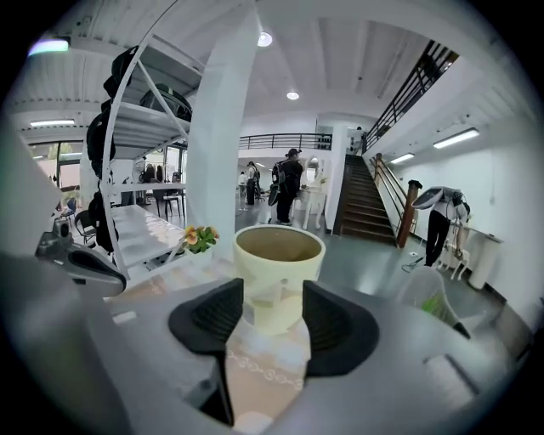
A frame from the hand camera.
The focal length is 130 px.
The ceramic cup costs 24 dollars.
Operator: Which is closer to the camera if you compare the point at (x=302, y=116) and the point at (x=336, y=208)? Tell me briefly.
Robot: Pretty sure it's the point at (x=336, y=208).
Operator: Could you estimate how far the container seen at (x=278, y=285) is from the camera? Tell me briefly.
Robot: About 17 cm.
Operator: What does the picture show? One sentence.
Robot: A wide-angle view from a gripper with black fingers at a pale yellow cup-like object, in a white room with shelves, a staircase and people in the background.
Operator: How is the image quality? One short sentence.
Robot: The image is bright but somewhat soft, with fisheye distortion and dark corners.
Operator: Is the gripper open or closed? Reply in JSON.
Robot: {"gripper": "open"}
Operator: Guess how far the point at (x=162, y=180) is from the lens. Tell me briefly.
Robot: That's 366 cm.
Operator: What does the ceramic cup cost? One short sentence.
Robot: It costs 24 dollars.
